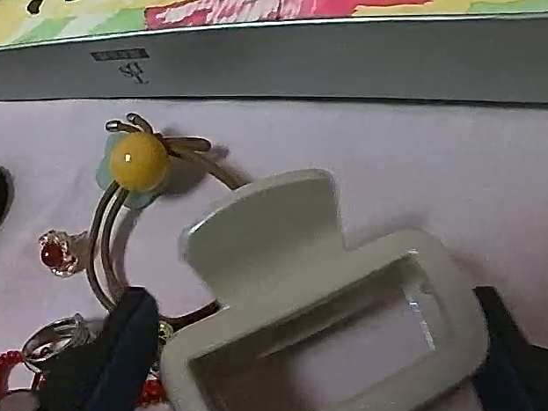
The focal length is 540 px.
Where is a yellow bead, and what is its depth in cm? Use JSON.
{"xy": [135, 157], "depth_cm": 15.4}
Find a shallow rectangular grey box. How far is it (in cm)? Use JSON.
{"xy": [502, 57], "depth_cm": 15.2}
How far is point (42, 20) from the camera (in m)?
0.275
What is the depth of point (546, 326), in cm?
11.8
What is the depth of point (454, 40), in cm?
15.1
